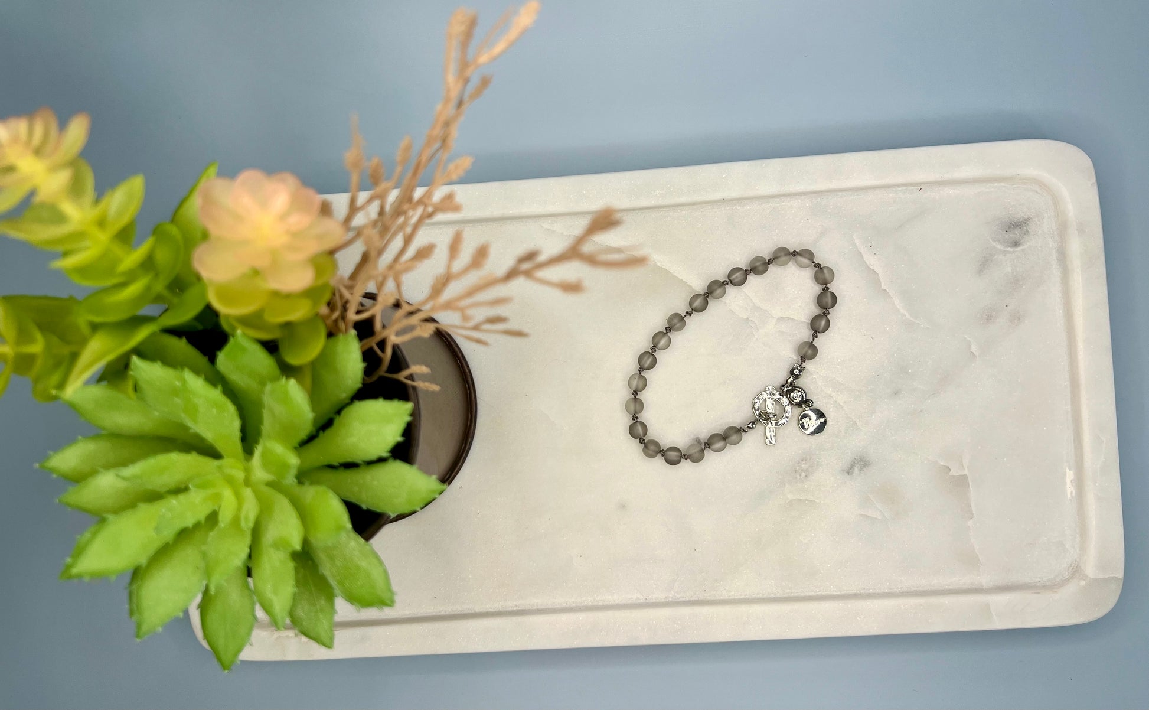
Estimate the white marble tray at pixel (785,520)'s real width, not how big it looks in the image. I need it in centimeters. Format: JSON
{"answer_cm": 15.2}
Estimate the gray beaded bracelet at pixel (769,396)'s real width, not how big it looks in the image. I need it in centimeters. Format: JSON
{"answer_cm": 5.7}
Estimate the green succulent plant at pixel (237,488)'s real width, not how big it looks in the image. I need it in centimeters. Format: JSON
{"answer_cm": 8.9}
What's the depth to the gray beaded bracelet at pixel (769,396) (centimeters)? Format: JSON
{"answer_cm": 33.6}
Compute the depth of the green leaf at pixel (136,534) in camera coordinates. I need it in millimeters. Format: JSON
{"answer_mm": 236}
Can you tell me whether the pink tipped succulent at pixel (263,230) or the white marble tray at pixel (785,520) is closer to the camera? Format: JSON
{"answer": "pink tipped succulent"}
